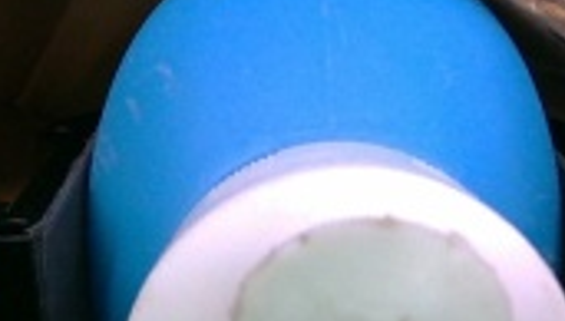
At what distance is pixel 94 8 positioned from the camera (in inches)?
9.13

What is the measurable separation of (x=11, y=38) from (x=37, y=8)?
13 mm

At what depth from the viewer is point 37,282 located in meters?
0.07

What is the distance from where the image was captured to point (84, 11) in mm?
232

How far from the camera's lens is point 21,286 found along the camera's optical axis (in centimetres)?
7.5

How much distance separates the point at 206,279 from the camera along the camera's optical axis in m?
0.06

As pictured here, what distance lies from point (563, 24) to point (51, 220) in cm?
5.7

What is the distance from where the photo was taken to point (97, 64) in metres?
0.24

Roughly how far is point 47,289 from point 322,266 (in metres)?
0.03

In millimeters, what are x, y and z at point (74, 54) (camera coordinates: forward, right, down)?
(235, -70, -35)

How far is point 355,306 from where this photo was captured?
59 mm

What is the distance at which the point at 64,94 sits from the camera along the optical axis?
9.35 inches

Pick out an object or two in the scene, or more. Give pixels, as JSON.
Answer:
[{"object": "blue bottle", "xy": [322, 100]}]

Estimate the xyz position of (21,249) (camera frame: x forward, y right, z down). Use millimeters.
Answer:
(74, -27, 9)
